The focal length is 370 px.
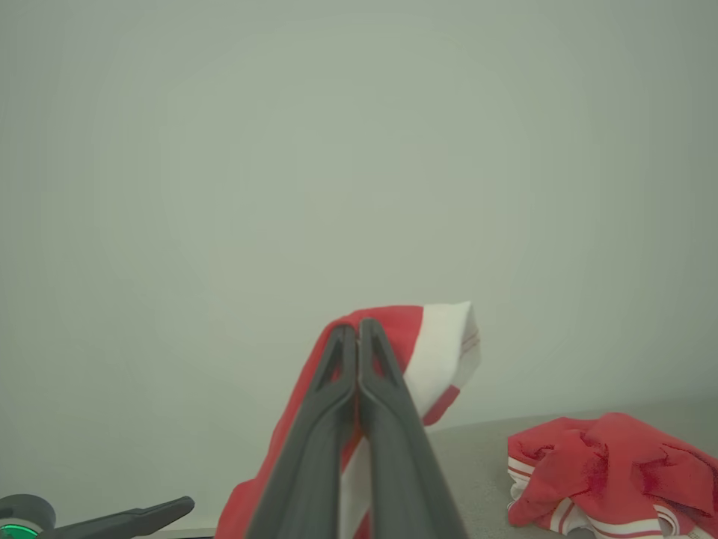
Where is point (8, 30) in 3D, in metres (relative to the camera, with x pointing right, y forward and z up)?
(-0.591, 0.609, 0.406)

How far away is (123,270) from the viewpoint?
2.182 feet

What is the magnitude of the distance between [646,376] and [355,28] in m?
0.85

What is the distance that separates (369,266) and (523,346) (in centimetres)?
33.3

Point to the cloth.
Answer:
(431, 345)

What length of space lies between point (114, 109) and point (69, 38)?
0.439ft

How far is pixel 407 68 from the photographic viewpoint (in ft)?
2.07

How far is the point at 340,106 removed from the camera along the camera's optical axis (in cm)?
63.7

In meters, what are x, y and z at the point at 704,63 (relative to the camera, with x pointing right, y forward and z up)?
(0.588, 0.638, 0.352)

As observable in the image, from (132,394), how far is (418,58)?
803 mm

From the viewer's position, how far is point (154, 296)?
26.51 inches

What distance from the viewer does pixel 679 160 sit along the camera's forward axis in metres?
0.66

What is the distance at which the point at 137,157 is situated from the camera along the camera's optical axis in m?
0.64

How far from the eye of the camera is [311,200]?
0.66 metres

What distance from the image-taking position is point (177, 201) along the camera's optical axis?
653mm
